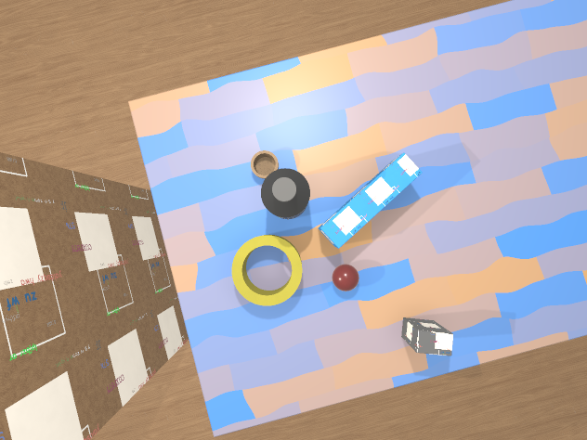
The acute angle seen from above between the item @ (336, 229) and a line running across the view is 42 degrees.
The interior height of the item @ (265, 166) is 2.3 cm.
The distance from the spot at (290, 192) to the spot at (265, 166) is 17.5 cm.
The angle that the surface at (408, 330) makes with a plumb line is 0 degrees.
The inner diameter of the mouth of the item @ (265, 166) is 3.5 cm.
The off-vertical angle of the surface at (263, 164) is 89 degrees.
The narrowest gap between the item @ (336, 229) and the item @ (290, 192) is 3.5 cm.
